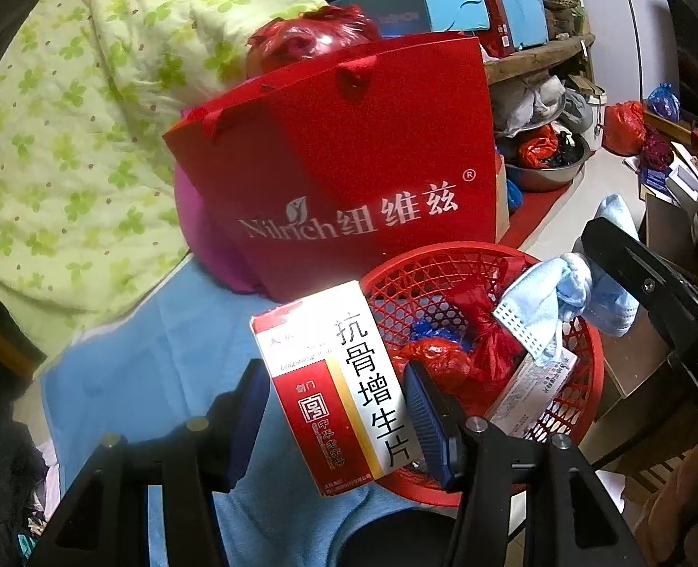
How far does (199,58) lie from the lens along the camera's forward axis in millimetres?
456

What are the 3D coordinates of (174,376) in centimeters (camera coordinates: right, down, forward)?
(-31.4, 16.9, 46.5)

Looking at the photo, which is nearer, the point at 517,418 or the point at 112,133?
the point at 517,418

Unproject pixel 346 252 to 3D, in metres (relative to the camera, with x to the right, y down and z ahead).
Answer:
(-0.003, -0.035, 0.346)

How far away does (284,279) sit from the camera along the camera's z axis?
438 mm

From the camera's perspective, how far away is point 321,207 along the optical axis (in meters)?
0.290

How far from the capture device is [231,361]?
0.448m

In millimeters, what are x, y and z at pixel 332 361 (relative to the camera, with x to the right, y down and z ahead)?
(-6, 30, 114)

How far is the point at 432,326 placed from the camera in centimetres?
33.3

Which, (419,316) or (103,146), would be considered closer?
(419,316)

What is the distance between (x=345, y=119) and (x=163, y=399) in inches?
20.30

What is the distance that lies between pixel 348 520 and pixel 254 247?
1.161ft

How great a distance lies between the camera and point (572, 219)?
93.3cm

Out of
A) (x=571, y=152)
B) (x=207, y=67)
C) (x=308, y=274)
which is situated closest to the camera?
(x=308, y=274)

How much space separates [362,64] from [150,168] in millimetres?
907

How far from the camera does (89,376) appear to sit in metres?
0.530

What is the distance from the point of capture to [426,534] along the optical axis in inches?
7.93

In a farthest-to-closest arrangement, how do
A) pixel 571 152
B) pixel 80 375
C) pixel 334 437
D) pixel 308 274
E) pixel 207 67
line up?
1. pixel 571 152
2. pixel 80 375
3. pixel 207 67
4. pixel 308 274
5. pixel 334 437

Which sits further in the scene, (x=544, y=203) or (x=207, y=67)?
(x=544, y=203)

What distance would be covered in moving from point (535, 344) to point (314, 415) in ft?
0.302

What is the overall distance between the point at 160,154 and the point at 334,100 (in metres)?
0.792

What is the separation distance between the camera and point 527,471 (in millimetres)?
62

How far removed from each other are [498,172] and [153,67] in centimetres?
95.3
